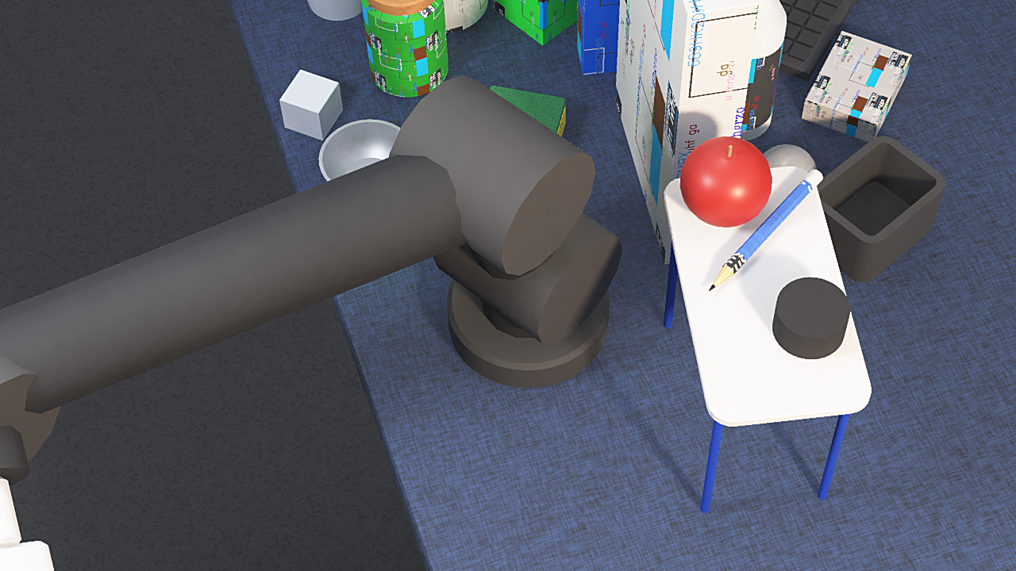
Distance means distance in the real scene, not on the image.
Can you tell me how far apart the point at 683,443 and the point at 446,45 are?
442 mm

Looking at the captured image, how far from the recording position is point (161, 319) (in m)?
1.205

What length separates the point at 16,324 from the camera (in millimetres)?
1201

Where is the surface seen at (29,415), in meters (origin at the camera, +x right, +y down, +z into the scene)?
(-0.329, 0.089, 1.217)

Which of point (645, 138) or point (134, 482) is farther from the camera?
point (134, 482)

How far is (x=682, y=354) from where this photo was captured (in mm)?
1457

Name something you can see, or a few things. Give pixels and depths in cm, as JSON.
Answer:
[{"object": "cube", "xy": [311, 105], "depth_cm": 156.6}, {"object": "cap", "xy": [810, 318], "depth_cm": 123.5}]

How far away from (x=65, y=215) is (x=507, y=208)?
135.5 centimetres

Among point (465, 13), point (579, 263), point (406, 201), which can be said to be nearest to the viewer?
point (406, 201)

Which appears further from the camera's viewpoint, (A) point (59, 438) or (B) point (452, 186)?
(A) point (59, 438)

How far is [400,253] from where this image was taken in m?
1.235

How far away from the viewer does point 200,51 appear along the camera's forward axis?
2.583 meters

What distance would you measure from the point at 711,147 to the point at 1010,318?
35.2 centimetres

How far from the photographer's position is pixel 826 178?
1487 millimetres

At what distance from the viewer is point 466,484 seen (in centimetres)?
139.2

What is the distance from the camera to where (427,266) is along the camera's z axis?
1.512 meters

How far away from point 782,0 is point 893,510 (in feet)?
1.731

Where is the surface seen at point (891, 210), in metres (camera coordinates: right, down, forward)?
(0.333, -0.065, 1.533)
